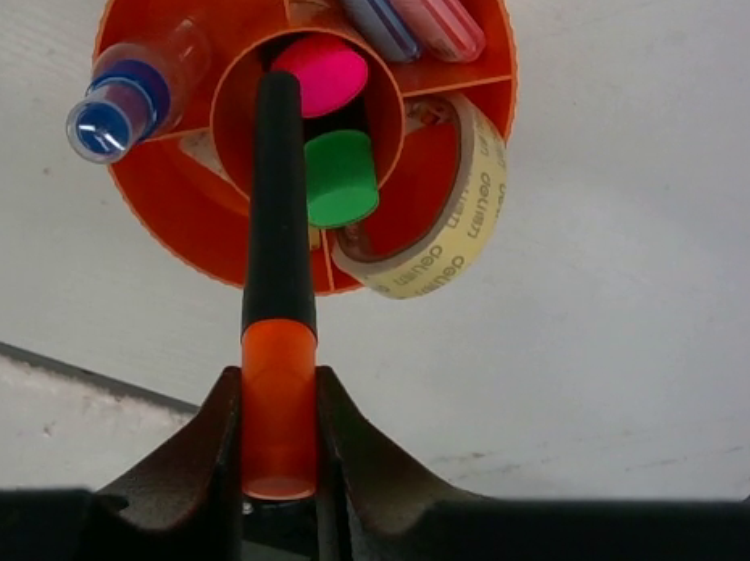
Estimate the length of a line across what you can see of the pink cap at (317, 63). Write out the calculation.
True span: about 2.4 cm
Endpoints: (301, 39), (345, 105)
Apparent span = sqrt((345 - 301)^2 + (105 - 39)^2) = 79 px
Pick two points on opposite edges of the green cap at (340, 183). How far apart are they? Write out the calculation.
True span: about 3.0 cm
Endpoints: (335, 132), (345, 224)
Apparent span = sqrt((345 - 335)^2 + (224 - 132)^2) = 93 px
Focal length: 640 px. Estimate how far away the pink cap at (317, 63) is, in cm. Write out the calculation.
Depth = focal length * true span / apparent span = 640 * 2.4 / 79 = 19.4 cm
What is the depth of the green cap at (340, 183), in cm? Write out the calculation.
Depth = focal length * true span / apparent span = 640 * 3.0 / 93 = 20.6 cm
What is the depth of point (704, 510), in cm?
3.3
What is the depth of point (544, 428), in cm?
41.7
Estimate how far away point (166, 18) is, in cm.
22.3
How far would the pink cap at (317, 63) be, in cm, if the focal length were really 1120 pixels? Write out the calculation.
Depth = focal length * true span / apparent span = 1120 * 2.4 / 79 = 34.0 cm
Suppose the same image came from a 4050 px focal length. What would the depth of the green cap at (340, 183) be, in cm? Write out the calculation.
Depth = focal length * true span / apparent span = 4050 * 3.0 / 93 = 130.6 cm
